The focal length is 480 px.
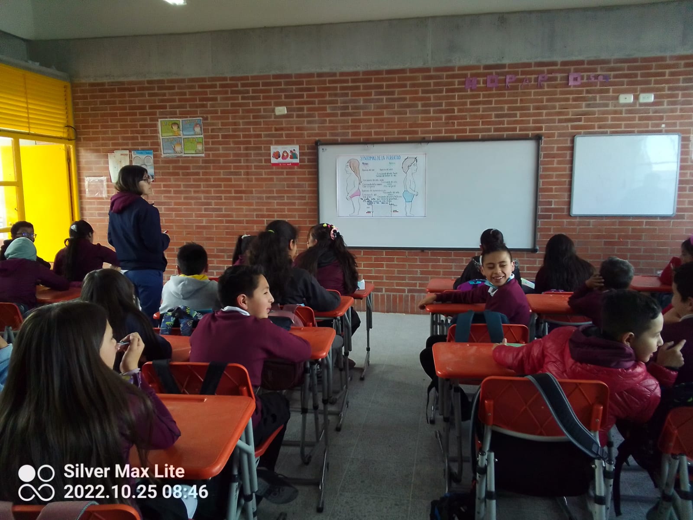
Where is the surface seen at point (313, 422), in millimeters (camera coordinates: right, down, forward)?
(-197, 965, 2869)

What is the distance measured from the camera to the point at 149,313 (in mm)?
3502

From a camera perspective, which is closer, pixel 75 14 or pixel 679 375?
pixel 679 375

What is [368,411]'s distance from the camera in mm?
2994

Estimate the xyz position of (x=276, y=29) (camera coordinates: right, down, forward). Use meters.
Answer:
(-0.74, -2.41, 5.05)

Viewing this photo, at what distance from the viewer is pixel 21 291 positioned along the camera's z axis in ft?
10.7

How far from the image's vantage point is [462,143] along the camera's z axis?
192 inches

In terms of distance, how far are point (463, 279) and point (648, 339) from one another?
1.87 meters

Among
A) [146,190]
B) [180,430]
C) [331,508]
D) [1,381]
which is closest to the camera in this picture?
[180,430]

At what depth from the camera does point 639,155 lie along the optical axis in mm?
4609

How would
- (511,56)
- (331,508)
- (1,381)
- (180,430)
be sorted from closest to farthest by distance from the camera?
(180,430), (1,381), (331,508), (511,56)

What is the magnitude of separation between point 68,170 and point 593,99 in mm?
5727

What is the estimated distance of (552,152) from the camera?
476cm

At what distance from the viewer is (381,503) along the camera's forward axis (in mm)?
2090

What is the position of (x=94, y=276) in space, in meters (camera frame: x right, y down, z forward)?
(-0.98, 0.06, 1.88)

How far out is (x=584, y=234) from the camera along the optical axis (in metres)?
4.82

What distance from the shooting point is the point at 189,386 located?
5.67 ft

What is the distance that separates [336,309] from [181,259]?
94 cm

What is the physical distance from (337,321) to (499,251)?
1167 millimetres

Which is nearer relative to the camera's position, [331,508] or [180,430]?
[180,430]

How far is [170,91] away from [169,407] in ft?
15.4

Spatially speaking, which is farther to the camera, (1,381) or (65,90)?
(65,90)

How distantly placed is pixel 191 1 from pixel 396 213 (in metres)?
2.85
